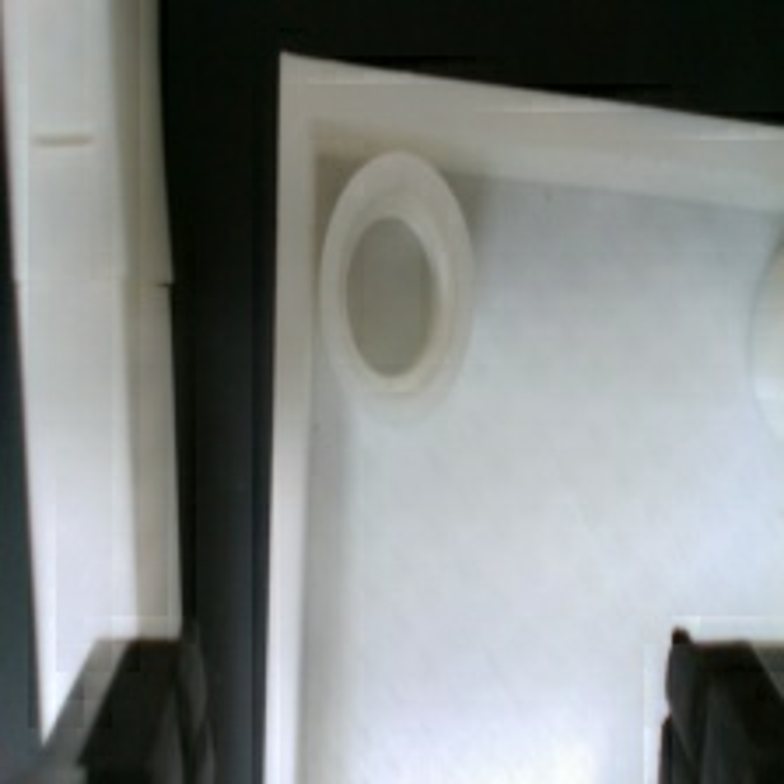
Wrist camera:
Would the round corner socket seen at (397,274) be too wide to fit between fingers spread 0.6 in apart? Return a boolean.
True

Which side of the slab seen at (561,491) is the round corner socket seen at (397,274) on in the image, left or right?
Left

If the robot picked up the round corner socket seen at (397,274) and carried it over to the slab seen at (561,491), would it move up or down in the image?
Down

